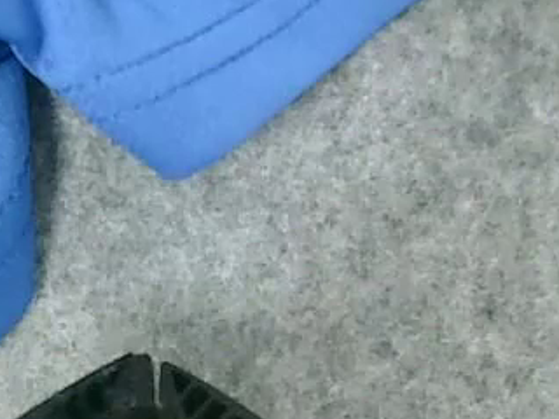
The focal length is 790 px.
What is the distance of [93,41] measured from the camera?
128mm

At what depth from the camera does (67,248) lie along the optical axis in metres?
0.132

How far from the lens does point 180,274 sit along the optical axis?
0.135 m

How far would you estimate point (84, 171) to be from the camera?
0.440ft

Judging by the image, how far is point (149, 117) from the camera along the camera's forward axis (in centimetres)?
13.0

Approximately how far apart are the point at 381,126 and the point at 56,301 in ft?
0.213

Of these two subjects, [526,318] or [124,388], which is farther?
[526,318]

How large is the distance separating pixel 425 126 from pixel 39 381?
8.1cm

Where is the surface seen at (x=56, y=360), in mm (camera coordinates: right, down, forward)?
(-38, 26, 129)

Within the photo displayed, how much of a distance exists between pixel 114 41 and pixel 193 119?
0.71 inches

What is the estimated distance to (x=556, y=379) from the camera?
0.143 meters

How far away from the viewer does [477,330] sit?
0.466 ft

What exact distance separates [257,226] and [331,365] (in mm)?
27

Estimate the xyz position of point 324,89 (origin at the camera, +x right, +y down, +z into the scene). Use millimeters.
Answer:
(8, -21, 143)

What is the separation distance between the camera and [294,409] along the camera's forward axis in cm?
13.5

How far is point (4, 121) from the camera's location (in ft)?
0.415

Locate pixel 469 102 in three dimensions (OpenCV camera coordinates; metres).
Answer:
(0.034, -0.019, 0.147)

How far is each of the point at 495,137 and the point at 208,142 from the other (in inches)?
2.06

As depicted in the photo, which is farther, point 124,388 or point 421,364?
point 421,364

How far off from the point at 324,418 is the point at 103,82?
6.8 cm

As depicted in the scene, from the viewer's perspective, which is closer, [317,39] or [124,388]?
[124,388]
